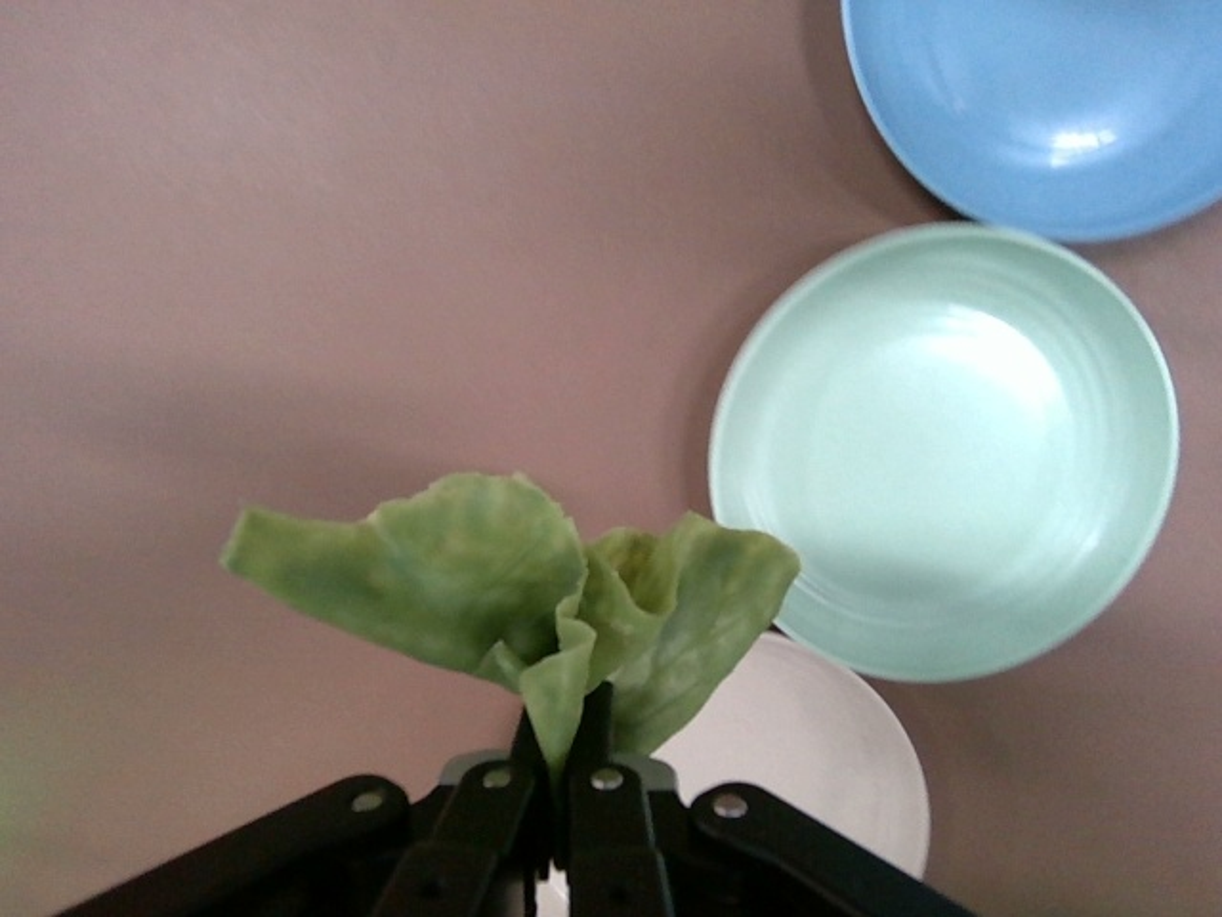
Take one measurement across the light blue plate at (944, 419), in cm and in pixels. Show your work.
Real size ≈ 19.6 cm
Opposite edges: (833, 258), (1062, 640)
Size in pixels = √((1062 − 833)² + (640 − 258)²) = 445 px
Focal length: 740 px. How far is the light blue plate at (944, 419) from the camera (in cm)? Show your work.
Depth = focal length × real size ÷ size in pixels = 740 × 19.6 ÷ 445 = 32.6 cm
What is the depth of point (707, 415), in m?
0.338
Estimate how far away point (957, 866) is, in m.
0.374
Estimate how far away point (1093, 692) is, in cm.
35.6
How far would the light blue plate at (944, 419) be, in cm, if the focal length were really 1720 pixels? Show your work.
Depth = focal length × real size ÷ size in pixels = 1720 × 19.6 ÷ 445 = 75.8 cm
